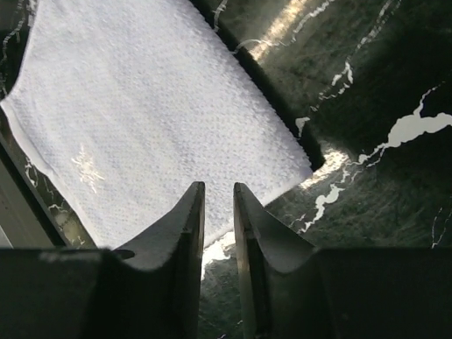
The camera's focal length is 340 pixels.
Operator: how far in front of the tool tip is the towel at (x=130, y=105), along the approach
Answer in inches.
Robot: approximately 4.1 in
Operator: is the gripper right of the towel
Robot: yes
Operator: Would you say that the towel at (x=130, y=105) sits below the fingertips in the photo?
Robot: no
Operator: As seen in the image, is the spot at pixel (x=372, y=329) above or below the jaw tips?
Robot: below
